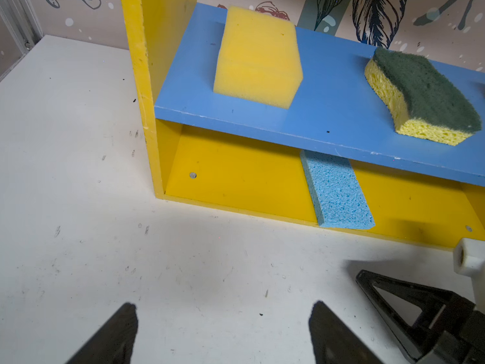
Query: The green-topped sponge seen at x=434, y=114: still ahead of the fingertips after they advance 30 cm in the direction they face? Return a boolean.
Result: false
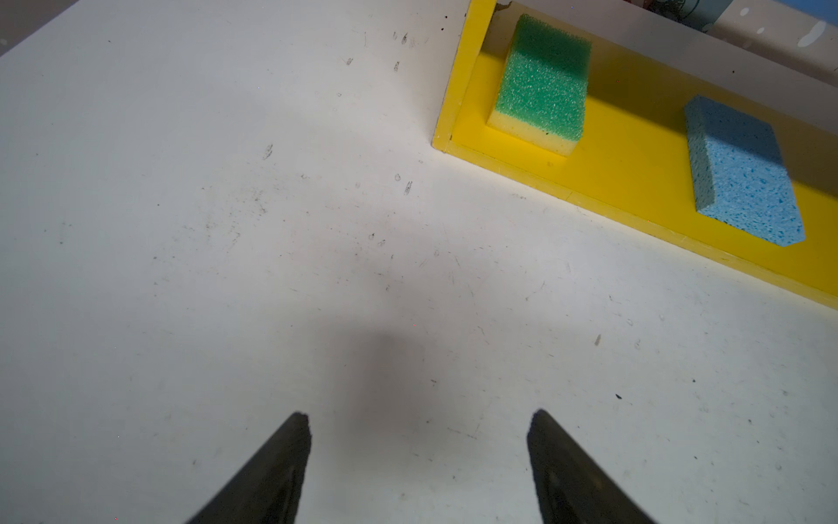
Query: The green sponge seen at x=539, y=106: still ahead of the fingertips after they advance 9 cm in the direction they face? Return a boolean.
Result: true
